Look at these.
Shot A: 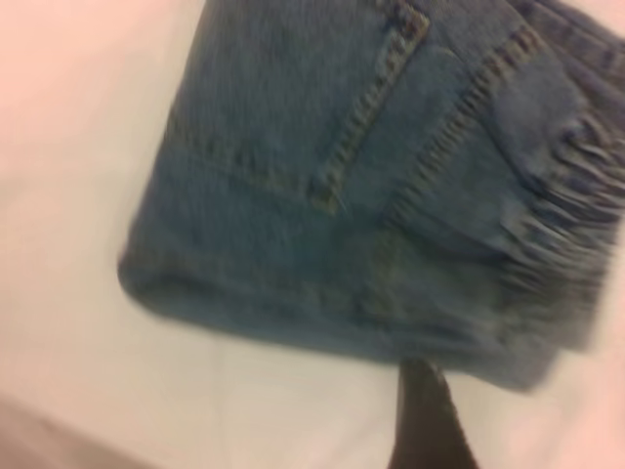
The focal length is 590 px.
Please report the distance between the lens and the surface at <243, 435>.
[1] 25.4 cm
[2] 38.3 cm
[2]
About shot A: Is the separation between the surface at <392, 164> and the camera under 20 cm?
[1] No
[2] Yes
[1]
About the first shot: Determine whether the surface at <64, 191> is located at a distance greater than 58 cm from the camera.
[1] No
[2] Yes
[1]
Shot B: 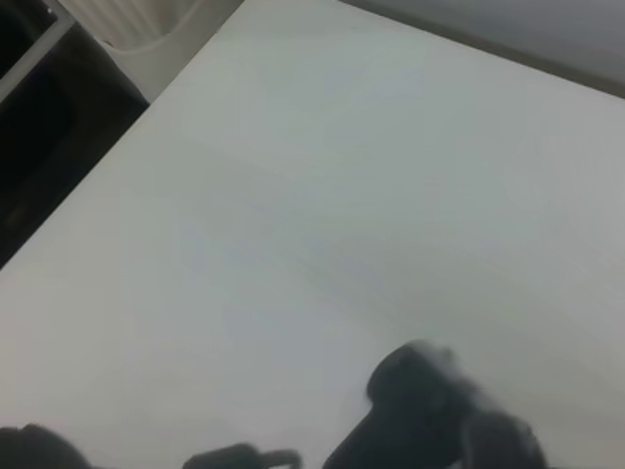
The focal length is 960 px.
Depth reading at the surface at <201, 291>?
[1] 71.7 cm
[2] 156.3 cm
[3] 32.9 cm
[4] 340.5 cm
[1]
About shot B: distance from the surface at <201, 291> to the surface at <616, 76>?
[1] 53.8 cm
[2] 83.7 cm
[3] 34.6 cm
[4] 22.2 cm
[3]
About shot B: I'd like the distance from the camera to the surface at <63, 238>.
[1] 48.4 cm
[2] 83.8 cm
[2]
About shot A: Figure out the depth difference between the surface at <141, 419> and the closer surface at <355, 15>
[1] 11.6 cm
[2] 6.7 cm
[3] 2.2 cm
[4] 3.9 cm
[2]
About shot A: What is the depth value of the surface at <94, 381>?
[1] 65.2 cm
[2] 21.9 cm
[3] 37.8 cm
[3]
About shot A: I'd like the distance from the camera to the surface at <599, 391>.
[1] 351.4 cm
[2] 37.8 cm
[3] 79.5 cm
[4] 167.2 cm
[2]
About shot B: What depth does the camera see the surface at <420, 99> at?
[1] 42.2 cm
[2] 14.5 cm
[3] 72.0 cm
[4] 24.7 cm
[3]
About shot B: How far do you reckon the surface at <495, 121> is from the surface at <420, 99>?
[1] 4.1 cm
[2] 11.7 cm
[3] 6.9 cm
[3]
